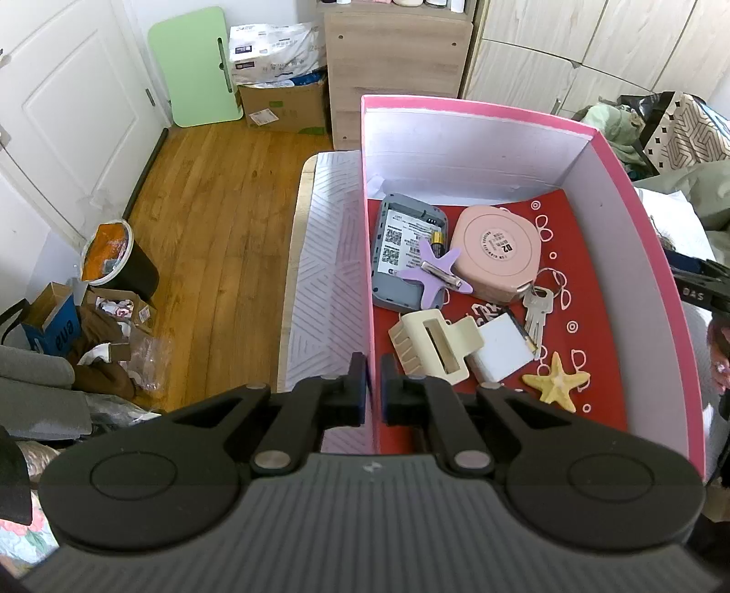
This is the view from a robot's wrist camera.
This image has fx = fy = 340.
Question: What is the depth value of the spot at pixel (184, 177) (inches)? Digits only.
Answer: 47.5

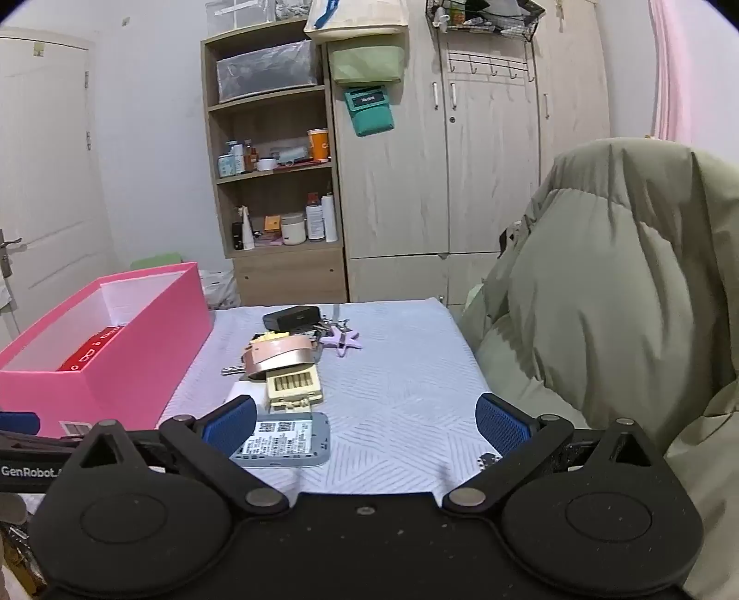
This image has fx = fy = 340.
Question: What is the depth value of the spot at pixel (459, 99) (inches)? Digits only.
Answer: 38.2

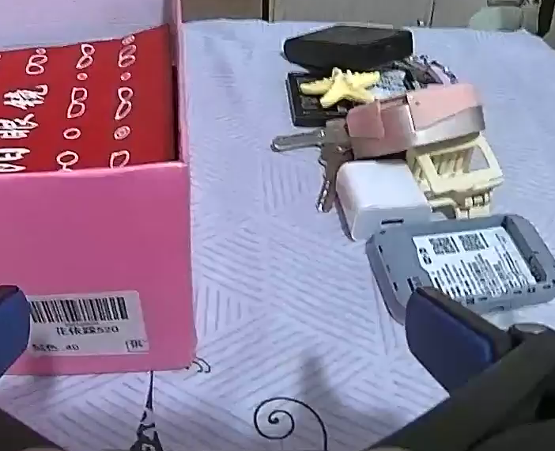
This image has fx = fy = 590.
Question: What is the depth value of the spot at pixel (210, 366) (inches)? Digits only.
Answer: 9.3

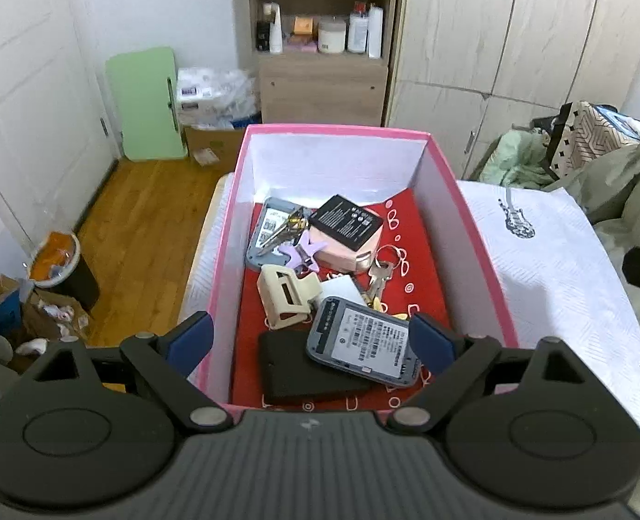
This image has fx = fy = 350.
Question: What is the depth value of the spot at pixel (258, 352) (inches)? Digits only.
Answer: 10.6

